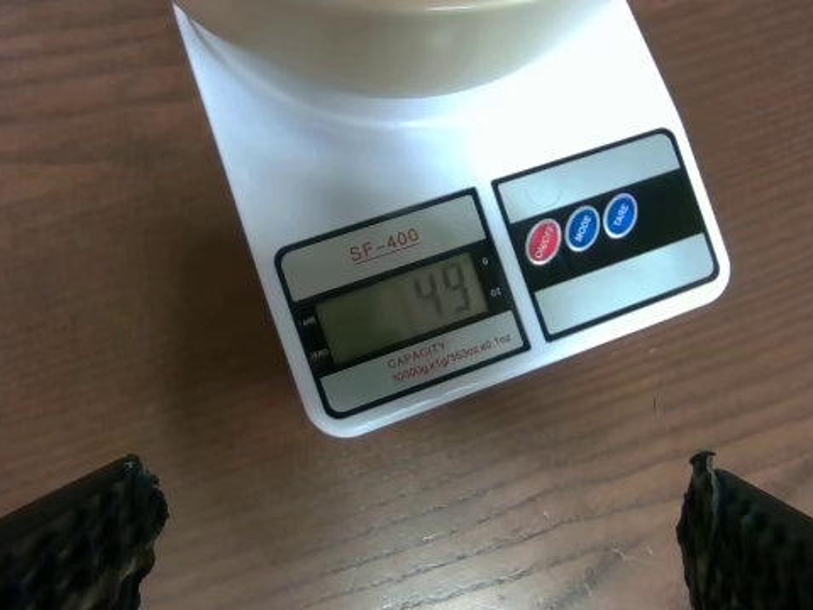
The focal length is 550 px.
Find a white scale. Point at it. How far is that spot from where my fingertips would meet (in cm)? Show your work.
Where the fingertips would meet: at (420, 500), depth: about 9.5 cm
White scale: at (480, 221), depth: about 17.5 cm
Forward = object depth - fingertip depth = 17.5 - 9.5 = 8.0 cm
Right of the fingertips: about 1.8 cm
Down from the fingertips: about -6.1 cm
Straight-line distance = sqrt(forward^2 + right^2 + down^2) = sqrt(8.0^2 + 1.8^2 + (-6.1)^2) = 10.2 cm
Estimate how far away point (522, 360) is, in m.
0.177
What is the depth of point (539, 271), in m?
0.177
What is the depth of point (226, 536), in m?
0.172
